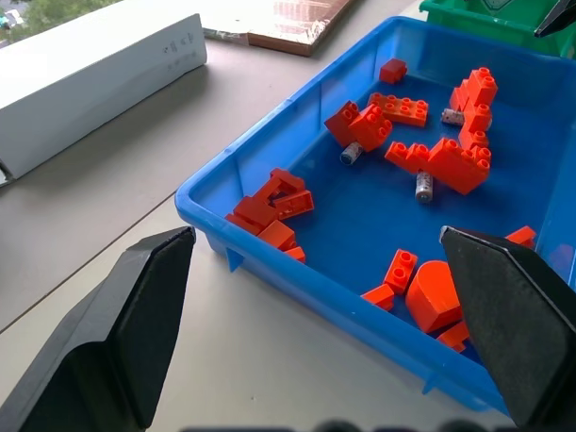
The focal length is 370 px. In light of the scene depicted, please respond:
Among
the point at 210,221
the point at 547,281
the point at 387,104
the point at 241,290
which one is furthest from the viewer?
the point at 387,104

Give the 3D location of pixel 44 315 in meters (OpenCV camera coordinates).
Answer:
(-0.156, 0.064, 0.236)

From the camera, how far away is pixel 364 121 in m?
0.310

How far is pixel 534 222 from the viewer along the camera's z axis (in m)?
0.282

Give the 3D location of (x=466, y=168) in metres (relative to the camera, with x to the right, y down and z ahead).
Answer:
(0.136, -0.037, 0.285)

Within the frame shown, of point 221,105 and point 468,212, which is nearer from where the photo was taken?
point 468,212

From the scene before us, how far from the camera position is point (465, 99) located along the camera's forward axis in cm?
34.7

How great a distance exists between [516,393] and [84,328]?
7.9 cm

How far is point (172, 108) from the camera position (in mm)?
389

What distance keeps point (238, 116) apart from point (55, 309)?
0.234m

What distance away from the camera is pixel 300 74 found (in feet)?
1.406

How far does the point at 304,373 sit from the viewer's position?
214mm

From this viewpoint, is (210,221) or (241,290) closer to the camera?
(210,221)

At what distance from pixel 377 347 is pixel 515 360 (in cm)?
15.1

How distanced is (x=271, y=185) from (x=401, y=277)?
11.7 centimetres

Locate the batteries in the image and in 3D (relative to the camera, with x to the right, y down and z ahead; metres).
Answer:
(425, 187), at (0.107, -0.022, 0.291)

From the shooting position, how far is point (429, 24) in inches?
15.29

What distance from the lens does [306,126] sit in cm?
32.3
